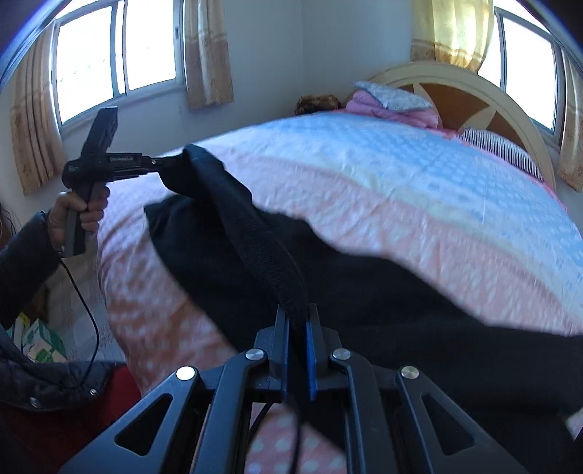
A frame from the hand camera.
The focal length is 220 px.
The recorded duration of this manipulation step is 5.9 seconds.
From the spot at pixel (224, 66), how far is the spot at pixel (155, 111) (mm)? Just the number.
584
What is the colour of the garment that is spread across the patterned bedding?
Black
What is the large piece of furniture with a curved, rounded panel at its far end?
A bed
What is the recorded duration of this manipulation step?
The recorded duration of this manipulation step is 5.9 seconds.
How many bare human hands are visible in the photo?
There is one bare human hand visible.
